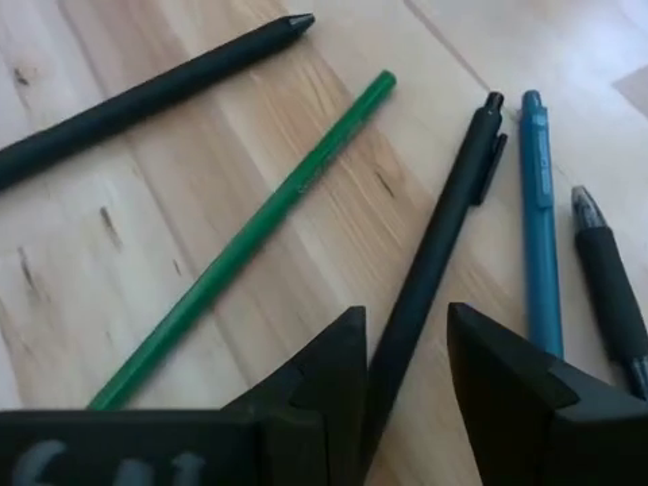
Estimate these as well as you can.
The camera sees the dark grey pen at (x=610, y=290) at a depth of 12 cm.
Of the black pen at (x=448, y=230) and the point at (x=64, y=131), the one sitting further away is the point at (x=64, y=131).
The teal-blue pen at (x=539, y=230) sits 13 cm from the camera.
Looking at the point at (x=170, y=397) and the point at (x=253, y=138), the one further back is the point at (x=253, y=138).
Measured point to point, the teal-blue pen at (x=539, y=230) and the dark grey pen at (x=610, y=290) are 3 cm apart.
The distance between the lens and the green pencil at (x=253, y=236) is 14 cm.
